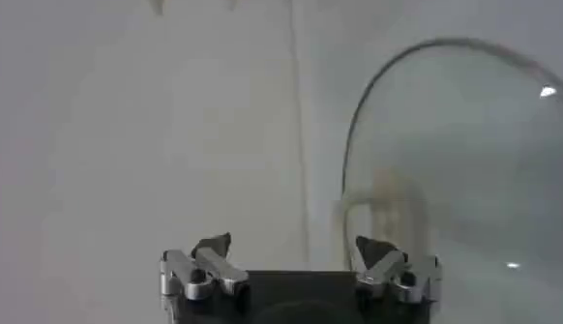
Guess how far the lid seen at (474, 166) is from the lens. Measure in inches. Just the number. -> 7.6
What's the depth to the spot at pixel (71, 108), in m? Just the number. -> 0.490
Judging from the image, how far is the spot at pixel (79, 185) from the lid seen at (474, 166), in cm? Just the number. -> 53.5
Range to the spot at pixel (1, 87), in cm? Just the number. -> 46.7
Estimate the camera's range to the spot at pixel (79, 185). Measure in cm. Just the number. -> 50.0
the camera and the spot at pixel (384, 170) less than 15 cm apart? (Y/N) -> N
